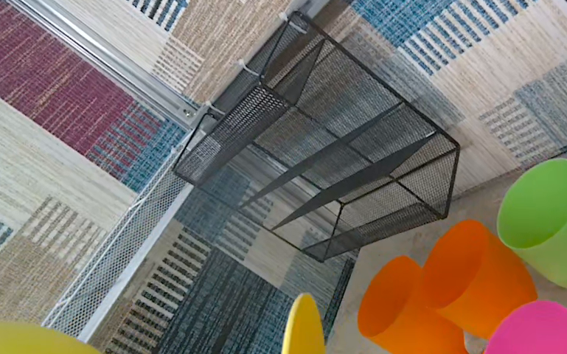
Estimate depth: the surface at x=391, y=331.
45.6 cm
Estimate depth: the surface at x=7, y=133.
85.4 cm
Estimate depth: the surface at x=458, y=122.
70.2 cm
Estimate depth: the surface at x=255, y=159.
96.6 cm
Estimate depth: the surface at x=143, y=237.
86.4 cm
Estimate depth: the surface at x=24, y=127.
86.6 cm
